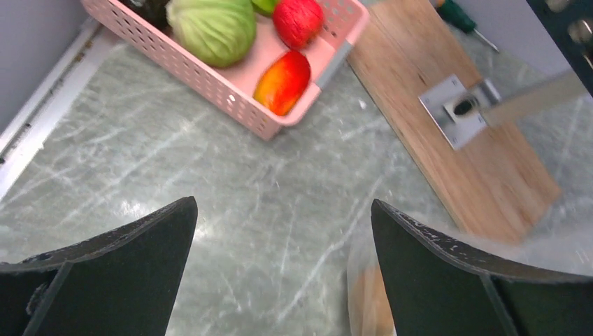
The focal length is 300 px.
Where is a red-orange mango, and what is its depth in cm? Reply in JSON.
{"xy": [283, 83], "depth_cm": 35.8}
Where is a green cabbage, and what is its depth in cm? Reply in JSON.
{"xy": [212, 29], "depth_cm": 32.0}
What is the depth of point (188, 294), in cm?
31.9
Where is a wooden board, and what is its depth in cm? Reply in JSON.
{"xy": [455, 155], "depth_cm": 46.1}
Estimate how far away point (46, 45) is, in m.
0.357
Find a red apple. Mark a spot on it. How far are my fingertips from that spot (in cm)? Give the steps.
Where the fingertips would meet: at (283, 205), depth ≈ 14.9 cm
Red apple: at (296, 19), depth ≈ 38.0 cm
Ahead = object depth − fingertip depth = 38.0 − 14.9 = 23.1 cm
Right of the fingertips ≈ 0.8 cm
Down from the fingertips ≈ -20.7 cm
Distance = √(ahead² + right² + down²) = √(23.1² + 0.8² + (-20.7)²) = 31.0 cm
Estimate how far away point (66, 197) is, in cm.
30.8
